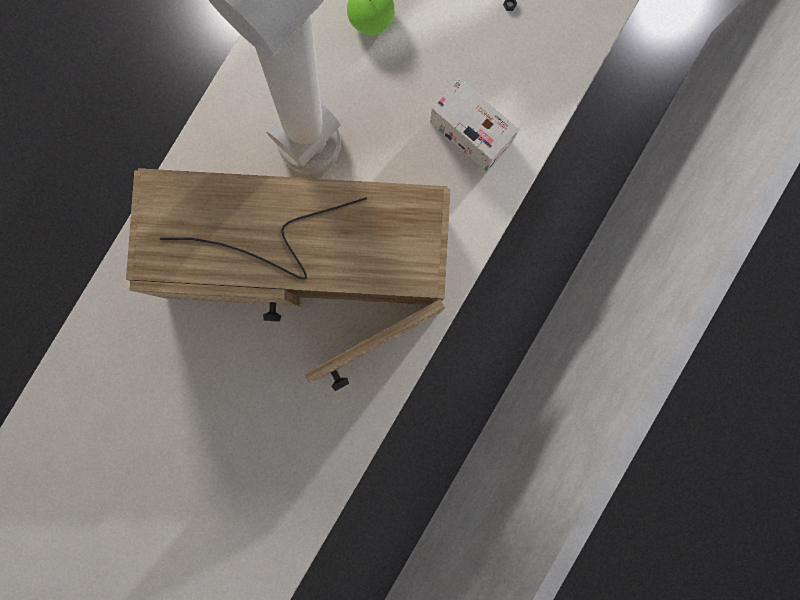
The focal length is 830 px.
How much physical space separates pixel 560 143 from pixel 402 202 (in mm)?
1056

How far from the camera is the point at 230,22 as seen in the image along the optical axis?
697mm

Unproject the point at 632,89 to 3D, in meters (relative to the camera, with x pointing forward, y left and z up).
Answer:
(2.102, -0.588, 0.532)

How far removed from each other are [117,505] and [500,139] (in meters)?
0.828

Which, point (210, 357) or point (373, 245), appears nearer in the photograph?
point (373, 245)

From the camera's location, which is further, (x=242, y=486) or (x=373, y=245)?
(x=242, y=486)

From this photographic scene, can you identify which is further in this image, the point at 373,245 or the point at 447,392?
the point at 447,392

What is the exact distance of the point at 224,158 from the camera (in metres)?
1.348

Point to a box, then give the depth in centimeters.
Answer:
(473, 124), 127.0 centimeters

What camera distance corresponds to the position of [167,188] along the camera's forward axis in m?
1.154

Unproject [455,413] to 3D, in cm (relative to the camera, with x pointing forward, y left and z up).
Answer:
(205.4, -13.7, -28.0)

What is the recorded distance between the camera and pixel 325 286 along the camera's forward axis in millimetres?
1145

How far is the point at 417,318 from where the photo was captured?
114.3 centimetres

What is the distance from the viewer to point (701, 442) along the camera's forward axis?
2049mm

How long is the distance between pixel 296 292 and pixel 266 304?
5.1 cm

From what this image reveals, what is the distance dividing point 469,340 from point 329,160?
0.864 metres

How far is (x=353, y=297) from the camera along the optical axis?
1.325 meters

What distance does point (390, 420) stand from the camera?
1.323 m
